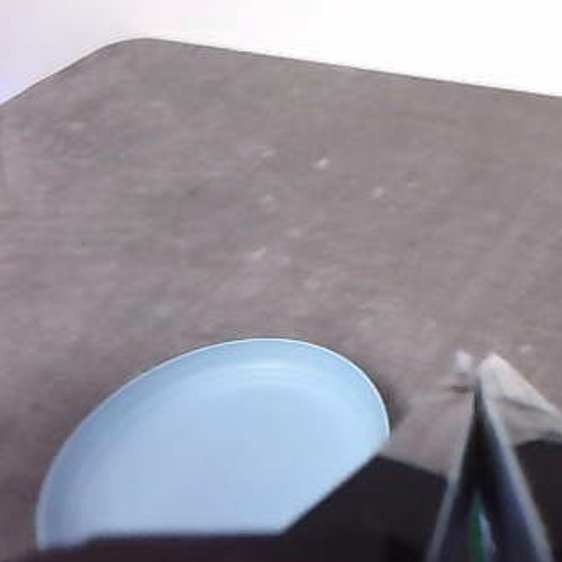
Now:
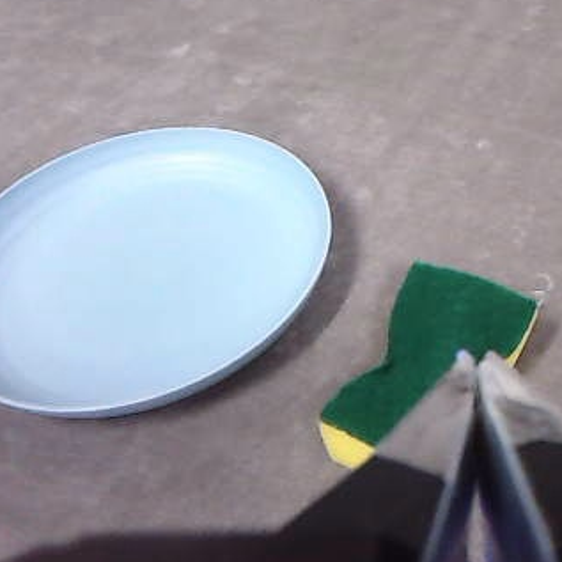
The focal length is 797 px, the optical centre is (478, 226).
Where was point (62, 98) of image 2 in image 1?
[154, 301]
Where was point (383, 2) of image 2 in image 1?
[436, 205]
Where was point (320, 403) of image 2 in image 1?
out of view
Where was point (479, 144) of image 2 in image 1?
[522, 349]
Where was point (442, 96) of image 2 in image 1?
[488, 300]
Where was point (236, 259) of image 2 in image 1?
[304, 467]
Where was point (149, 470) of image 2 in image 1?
out of view
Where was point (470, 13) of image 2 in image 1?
[514, 216]
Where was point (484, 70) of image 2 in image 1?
[527, 274]
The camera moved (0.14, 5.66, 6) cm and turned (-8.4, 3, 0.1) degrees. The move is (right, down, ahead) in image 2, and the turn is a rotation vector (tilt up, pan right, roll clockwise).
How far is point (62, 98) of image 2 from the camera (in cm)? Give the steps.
Same point in image 1: (154, 301)
Lens distortion: small
Without the rotation = (154, 301) rotated by (8.4, -3, -0.1) degrees = (105, 185)
Shift in y = 185 - 98 = 87 px
Pixels from centre = 185 - 226 = -41 px
Depth = (focal length × move down - pixels from centre × move ahead) / shift = (797 × 5.66 - (-41) × 6) / 87 = (4511.02 - (-246)) / 87 = 4757.02 / 87 = 54.7 cm
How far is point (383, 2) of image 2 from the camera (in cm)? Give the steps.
Same point in image 1: (436, 205)
Lens distortion: small
Without the rotation = (436, 205) rotated by (8.4, -3, -0.1) degrees = (393, 87)
Shift in y = 87 - 2 = 85 px
Pixels from centre = 87 - 226 = -139 px
Depth = (focal length × move down - pixels from centre × move ahead) / shift = (797 × 5.66 - (-139) × 6) / 85 = (4511.02 - (-834)) / 85 = 5345.02 / 85 = 62.9 cm
